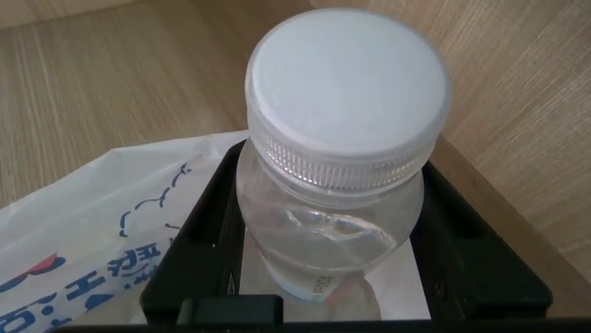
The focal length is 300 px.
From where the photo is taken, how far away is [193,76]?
317 millimetres

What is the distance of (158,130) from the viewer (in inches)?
10.95

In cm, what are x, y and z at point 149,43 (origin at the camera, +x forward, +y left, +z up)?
(33.8, 16.5, 13.6)

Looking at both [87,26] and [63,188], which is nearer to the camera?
[63,188]

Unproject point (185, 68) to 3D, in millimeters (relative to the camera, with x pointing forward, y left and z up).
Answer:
(321, 118, 103)

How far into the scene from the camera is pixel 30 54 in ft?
1.041

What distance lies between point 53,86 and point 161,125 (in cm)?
12.4

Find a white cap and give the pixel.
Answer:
(346, 88)

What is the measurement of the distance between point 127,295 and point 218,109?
0.175 m

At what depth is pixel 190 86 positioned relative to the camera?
0.309 meters

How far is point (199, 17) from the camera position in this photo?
14.54 inches

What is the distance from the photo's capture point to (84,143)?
0.266 metres

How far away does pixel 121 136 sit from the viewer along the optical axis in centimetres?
27.2

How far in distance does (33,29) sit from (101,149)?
0.197m

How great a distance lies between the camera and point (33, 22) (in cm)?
33.8

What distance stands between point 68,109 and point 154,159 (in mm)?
185

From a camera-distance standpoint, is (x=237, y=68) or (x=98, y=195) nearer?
(x=98, y=195)

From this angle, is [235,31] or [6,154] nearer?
[6,154]

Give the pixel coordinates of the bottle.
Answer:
(328, 231)
